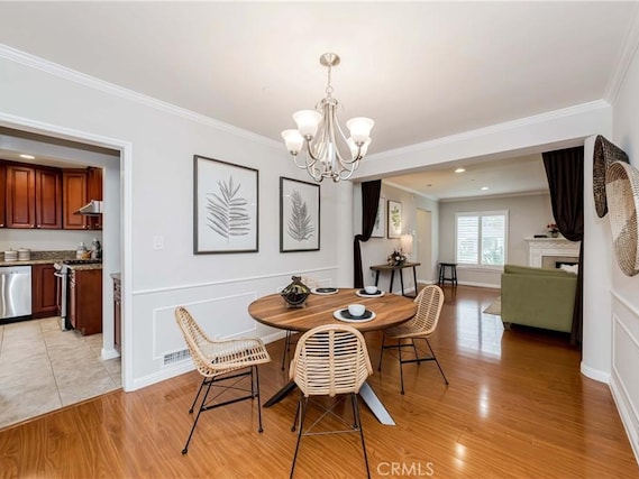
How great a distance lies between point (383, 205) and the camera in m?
5.99

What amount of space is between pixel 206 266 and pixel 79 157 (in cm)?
163

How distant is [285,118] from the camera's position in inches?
115

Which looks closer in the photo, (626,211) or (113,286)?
(626,211)

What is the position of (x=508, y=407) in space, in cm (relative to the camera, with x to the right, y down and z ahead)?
(141, 126, 219)

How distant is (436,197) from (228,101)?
22.7ft

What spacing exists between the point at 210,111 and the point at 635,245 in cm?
318

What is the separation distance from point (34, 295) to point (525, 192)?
9.82 m

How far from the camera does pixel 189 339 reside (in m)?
1.83

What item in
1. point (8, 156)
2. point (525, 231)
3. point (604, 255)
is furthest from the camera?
point (525, 231)

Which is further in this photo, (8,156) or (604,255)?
(8,156)

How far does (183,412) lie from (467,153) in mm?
3624

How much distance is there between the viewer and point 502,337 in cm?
376

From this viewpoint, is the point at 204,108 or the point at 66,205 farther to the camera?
the point at 66,205

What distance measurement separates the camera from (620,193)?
5.71 ft

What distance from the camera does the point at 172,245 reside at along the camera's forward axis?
8.96ft

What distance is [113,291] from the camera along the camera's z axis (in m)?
3.12

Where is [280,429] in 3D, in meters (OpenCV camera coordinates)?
(-0.26, 1.28, 1.99)

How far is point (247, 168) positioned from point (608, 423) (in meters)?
3.68

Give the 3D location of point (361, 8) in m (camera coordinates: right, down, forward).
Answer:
(0.21, -1.19, 1.52)

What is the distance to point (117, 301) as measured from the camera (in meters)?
3.01

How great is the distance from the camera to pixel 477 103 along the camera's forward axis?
2.57 meters

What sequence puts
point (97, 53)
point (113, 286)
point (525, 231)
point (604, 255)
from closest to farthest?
1. point (97, 53)
2. point (604, 255)
3. point (113, 286)
4. point (525, 231)
